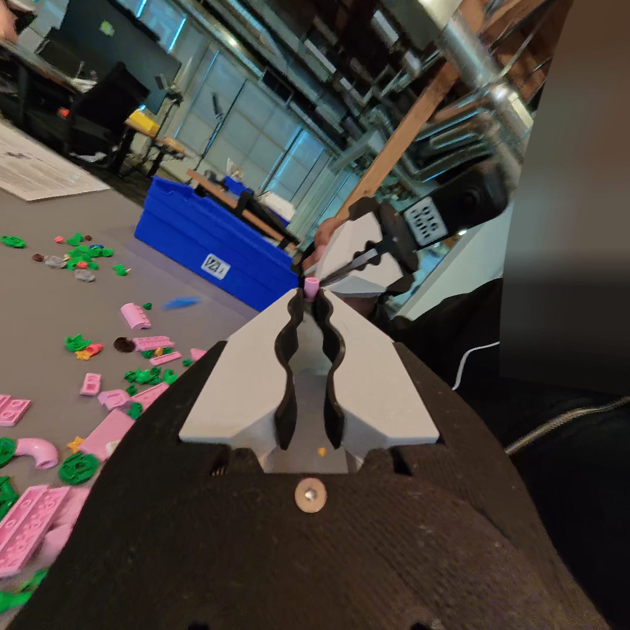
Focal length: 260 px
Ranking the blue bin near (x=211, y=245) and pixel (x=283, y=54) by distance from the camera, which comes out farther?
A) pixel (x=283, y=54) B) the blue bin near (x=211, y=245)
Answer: A) pixel (x=283, y=54)
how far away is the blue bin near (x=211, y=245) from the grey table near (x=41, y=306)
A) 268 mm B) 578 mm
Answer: A) 268 mm
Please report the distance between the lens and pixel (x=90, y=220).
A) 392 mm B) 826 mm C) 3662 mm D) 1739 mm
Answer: A) 392 mm
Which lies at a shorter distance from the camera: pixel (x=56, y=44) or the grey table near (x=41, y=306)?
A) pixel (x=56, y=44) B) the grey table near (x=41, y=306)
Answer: B) the grey table near (x=41, y=306)
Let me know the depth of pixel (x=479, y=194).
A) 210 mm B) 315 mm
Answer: A) 210 mm
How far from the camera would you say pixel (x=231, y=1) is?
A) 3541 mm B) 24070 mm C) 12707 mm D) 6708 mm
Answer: A) 3541 mm
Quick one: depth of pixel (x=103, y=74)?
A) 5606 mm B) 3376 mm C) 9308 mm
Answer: B) 3376 mm
